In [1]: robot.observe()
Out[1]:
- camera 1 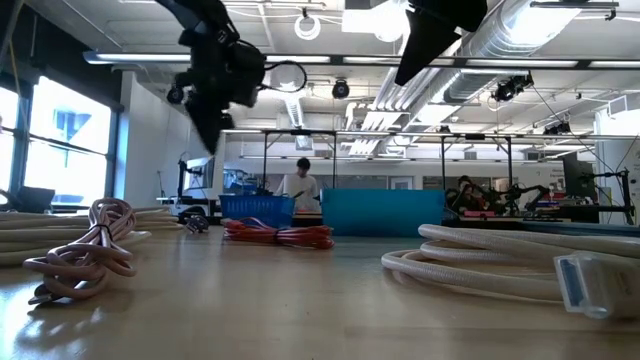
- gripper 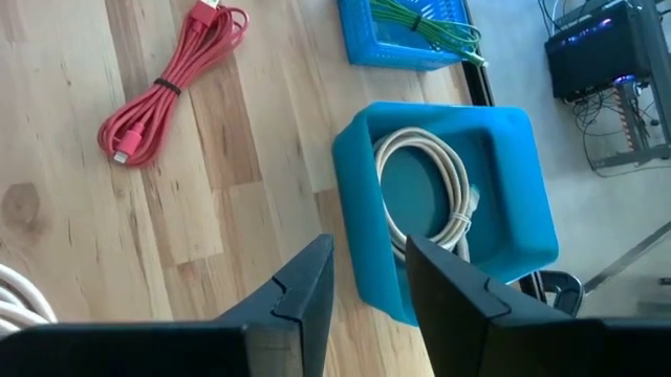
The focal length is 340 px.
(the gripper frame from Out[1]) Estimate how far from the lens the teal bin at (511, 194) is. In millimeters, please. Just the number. 427
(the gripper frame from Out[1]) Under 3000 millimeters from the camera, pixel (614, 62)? yes
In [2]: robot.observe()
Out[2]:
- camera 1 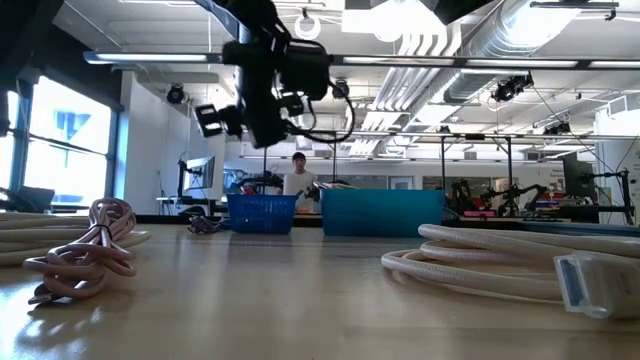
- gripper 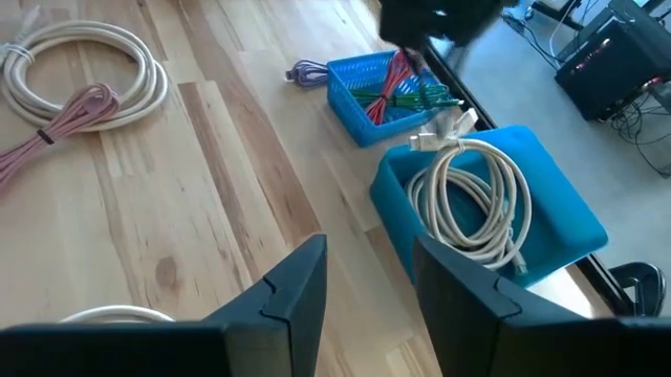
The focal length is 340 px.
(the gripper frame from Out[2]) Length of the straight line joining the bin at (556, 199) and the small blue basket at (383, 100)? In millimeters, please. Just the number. 264
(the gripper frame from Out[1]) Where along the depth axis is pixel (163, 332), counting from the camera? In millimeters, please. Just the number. 34
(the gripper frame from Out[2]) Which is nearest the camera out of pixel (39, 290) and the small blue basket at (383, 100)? pixel (39, 290)
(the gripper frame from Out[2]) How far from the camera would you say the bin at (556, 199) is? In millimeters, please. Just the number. 447
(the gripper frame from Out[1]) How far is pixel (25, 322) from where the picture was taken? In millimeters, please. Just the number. 182
